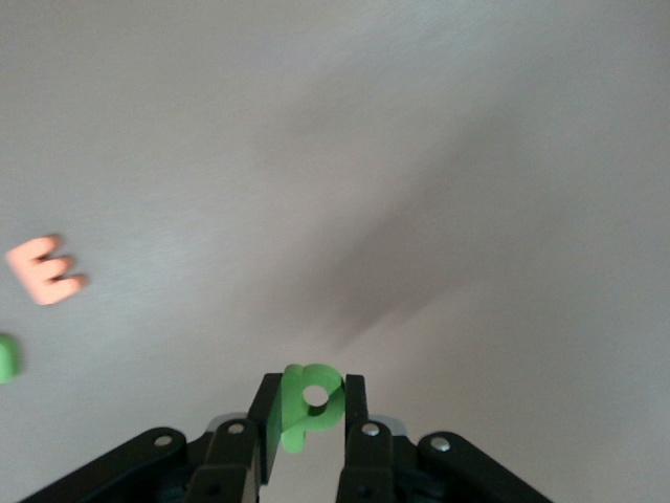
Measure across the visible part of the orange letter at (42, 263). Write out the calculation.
True size ≈ 3.3 cm
Opposite edges: (27, 241), (66, 297)
Apparent size = √((66 − 27)² + (297 − 241)²) = 68 px
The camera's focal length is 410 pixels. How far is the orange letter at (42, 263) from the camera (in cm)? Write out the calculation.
Distance from the camera = focal length × true size / apparent size = 410 × 3.3 / 68 = 19.9 cm
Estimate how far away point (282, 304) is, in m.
0.221
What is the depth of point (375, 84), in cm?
20.5
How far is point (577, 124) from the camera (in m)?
0.217
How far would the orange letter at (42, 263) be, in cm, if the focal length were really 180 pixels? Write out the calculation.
Distance from the camera = focal length × true size / apparent size = 180 × 3.3 / 68 = 8.7 cm
